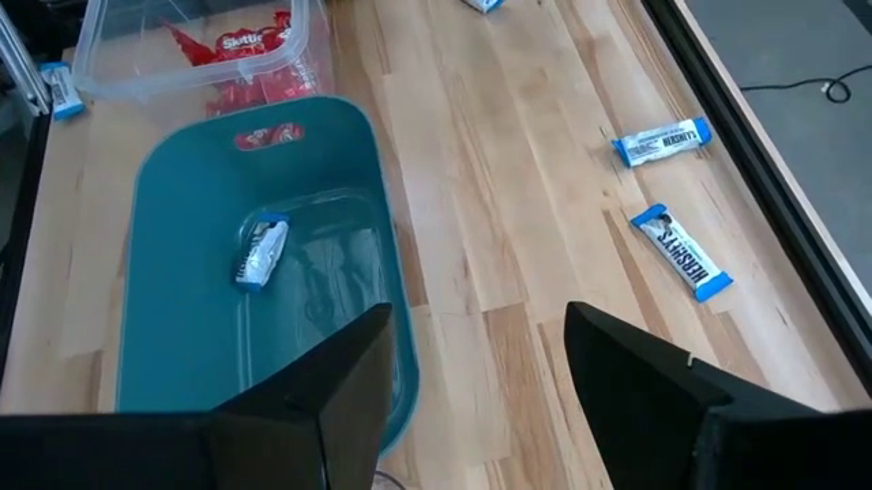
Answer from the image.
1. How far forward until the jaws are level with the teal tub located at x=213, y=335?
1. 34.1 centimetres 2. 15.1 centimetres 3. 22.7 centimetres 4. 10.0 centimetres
3
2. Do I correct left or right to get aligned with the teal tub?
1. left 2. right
1
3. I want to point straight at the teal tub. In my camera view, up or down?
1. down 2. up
1
